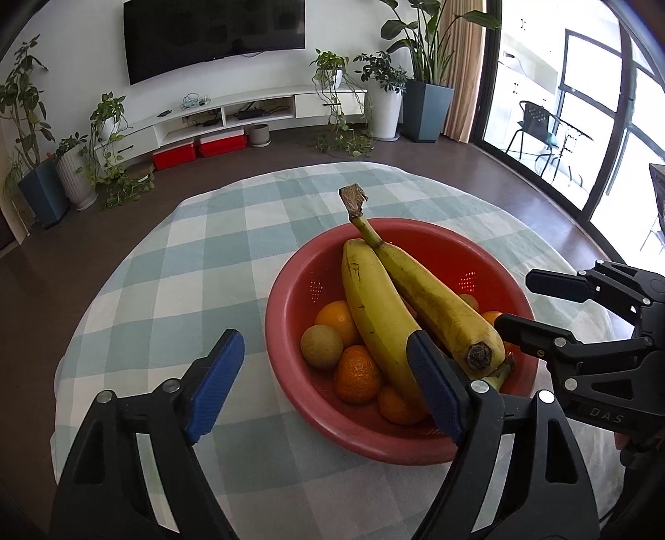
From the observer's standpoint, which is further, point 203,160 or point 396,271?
point 203,160

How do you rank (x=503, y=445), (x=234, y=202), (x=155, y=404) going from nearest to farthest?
(x=155, y=404) < (x=503, y=445) < (x=234, y=202)

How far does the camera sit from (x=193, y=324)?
20.5cm

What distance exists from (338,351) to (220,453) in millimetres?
113

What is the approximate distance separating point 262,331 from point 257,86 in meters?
2.053

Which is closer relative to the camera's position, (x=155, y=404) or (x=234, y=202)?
(x=155, y=404)

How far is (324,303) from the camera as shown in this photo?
20.5 centimetres

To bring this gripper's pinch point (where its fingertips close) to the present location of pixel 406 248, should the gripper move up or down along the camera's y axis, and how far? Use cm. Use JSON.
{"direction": "up", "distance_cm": 5.0}

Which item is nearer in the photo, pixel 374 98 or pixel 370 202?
pixel 370 202

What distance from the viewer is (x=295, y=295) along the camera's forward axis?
17.5 centimetres

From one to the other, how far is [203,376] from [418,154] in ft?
6.648

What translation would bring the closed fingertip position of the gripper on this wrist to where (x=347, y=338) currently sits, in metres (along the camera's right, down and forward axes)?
(0.016, 0.015, 0.040)

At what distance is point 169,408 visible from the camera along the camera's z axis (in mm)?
55

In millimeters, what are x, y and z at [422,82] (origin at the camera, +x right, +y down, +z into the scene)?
(775, -1455, 1539)

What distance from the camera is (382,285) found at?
0.519 feet

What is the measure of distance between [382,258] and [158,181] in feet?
6.056

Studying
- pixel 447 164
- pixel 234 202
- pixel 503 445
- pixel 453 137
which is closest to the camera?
pixel 503 445

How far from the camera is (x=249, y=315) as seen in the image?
0.216 meters

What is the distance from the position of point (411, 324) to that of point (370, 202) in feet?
0.786

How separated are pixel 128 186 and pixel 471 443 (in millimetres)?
1999

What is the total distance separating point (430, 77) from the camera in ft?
4.845

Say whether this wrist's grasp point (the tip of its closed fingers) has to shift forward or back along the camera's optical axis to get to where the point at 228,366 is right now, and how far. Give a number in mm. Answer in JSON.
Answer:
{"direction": "back", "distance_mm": 42}

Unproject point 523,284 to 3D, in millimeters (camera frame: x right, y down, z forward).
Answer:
(240, 22, 240)

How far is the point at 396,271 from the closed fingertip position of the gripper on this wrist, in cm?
7.4

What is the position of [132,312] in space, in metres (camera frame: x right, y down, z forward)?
(-0.195, 0.047, 0.205)

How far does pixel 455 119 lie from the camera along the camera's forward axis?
1.909m

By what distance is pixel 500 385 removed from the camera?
120 millimetres
